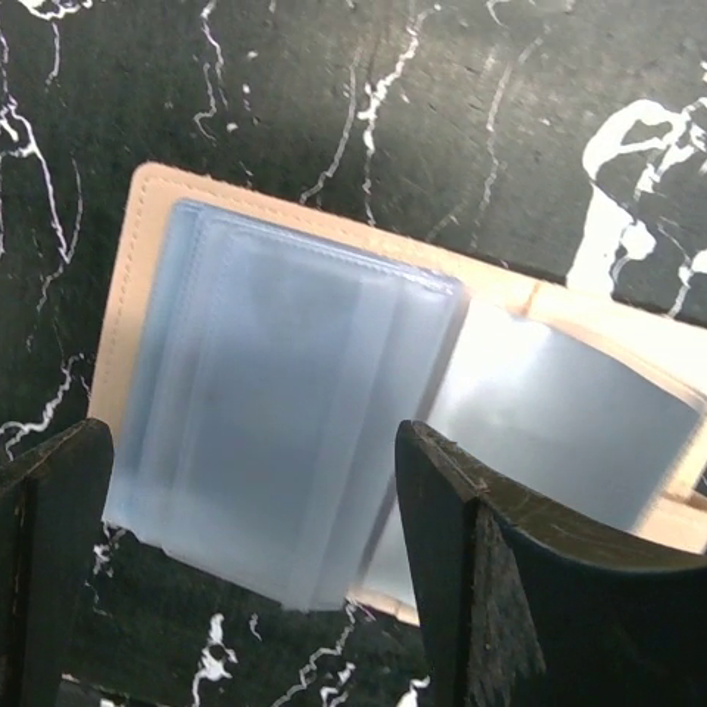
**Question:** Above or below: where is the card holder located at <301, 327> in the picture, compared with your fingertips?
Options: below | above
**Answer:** above

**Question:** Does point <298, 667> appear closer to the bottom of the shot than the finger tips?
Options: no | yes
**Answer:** yes

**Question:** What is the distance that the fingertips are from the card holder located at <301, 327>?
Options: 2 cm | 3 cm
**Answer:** 3 cm

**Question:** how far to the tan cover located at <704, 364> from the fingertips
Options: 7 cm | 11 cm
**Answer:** 11 cm

